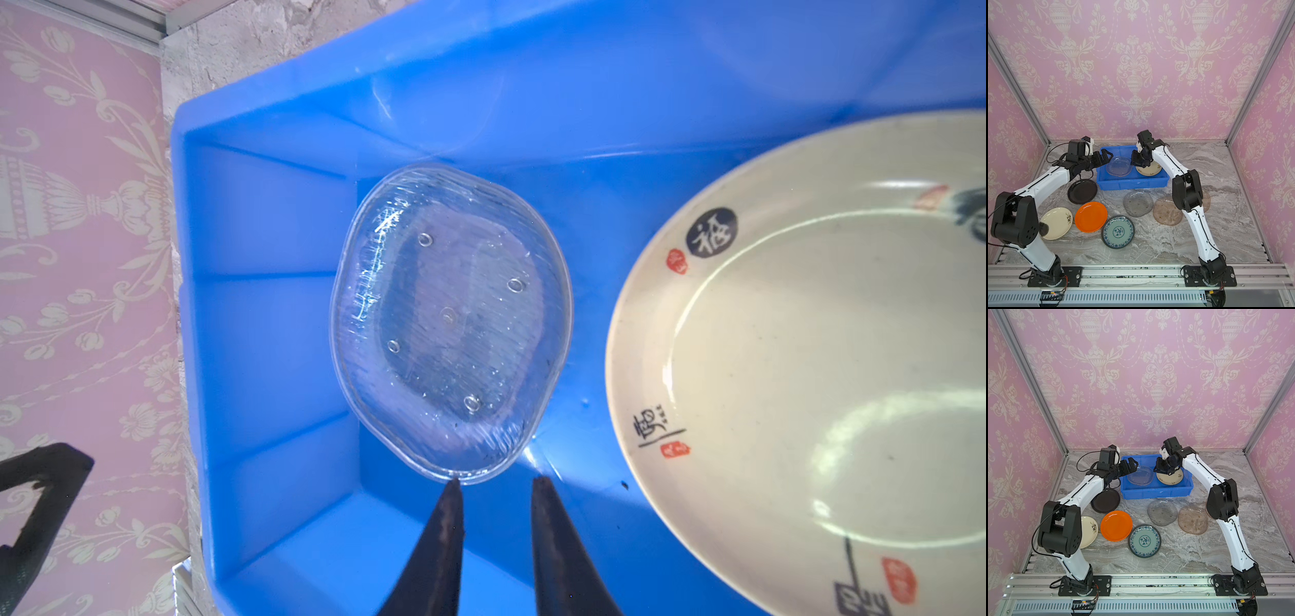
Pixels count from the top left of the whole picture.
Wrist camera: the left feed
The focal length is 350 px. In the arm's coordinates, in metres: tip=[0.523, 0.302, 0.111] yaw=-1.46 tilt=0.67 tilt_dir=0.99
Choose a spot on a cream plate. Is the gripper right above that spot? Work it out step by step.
Cream plate: at (799, 373)
Spot straight below the gripper: (582, 403)
Error right in the picture ≈ 0.077 m
Error up in the picture ≈ 0.025 m
Picture right, in the arm's axes = (cos(yaw), sin(yaw)) = (cos(-1.46), sin(-1.46)) = (0.111, -0.994)
Picture up, in the arm's axes = (-sin(yaw), cos(yaw)) = (0.994, 0.111)
Move = error right * picture right + error up * picture up = 0.077 * (0.111, -0.994) + 0.025 * (0.994, 0.111) = (0.033, -0.074) m
Target = tip + move = (0.523, 0.302) + (0.033, -0.074) = (0.556, 0.228) m
Length of the move = sqrt(0.033^2 + (-0.074)^2) = 0.081 m
Lined up (within 0.02 m)? 0.081 >= 0.02, so no
